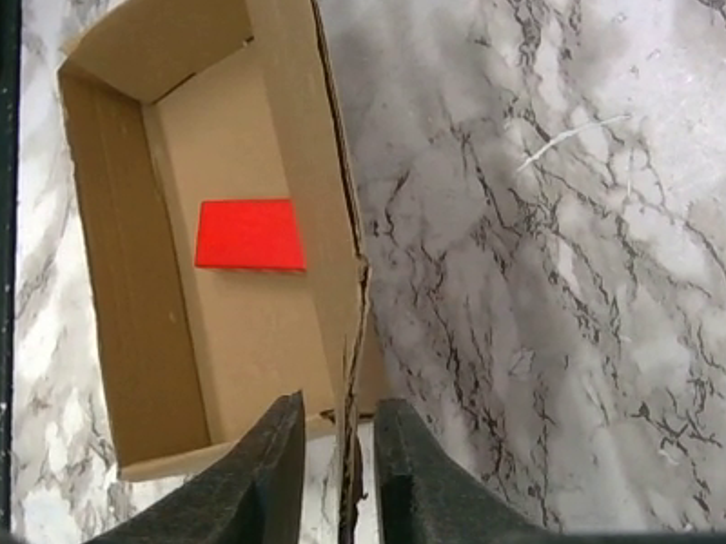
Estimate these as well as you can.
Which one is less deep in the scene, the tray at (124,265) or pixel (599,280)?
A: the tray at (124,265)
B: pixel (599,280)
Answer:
B
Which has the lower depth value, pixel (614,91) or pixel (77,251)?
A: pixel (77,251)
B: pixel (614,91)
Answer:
B
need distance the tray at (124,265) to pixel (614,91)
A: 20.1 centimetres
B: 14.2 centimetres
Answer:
A
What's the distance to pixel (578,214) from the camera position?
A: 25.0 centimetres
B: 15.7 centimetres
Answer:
A
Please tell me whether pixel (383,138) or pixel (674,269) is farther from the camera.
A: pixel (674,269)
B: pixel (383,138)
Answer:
B
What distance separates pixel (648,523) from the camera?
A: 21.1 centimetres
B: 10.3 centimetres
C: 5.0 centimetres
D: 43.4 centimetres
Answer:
A
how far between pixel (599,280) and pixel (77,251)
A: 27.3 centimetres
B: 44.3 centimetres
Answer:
A
